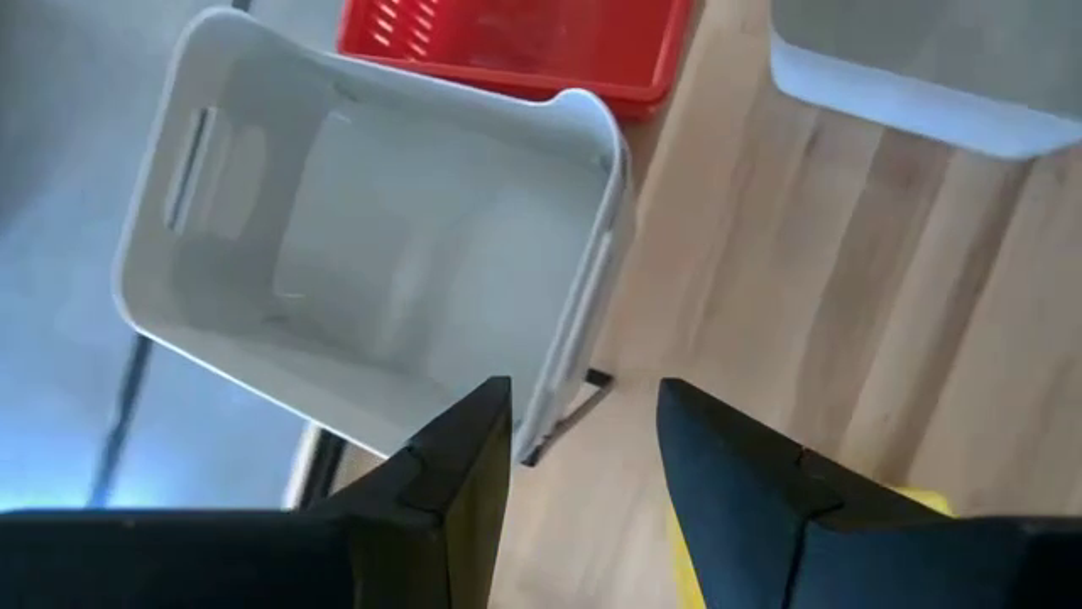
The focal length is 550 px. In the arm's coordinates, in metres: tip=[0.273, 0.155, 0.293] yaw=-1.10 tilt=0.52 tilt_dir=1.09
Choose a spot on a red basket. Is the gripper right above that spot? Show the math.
Red basket: pixel (528, 49)
Where the gripper would land: (695, 361)
Offset right in the picture ≈ -0.075 m
Offset up in the picture ≈ 0.174 m
Picture right, in the arm's axes = (cos(yaw), sin(yaw)) = (cos(-1.10), sin(-1.10)) = (0.454, -0.891)
Picture up, in the arm's axes = (-sin(yaw), cos(yaw)) = (0.891, 0.454)
Move = offset right · picture right + offset up · picture up = -0.075 · (0.454, -0.891) + 0.174 · (0.891, 0.454) = (0.121, 0.146) m
Goal = tip + move = (0.273, 0.155) + (0.121, 0.146) = (0.394, 0.301) m
Length of the move = √(0.121² + 0.146²) = 0.190 m
Lined up (within 0.02 m)? 0.190 ≥ 0.02, so no
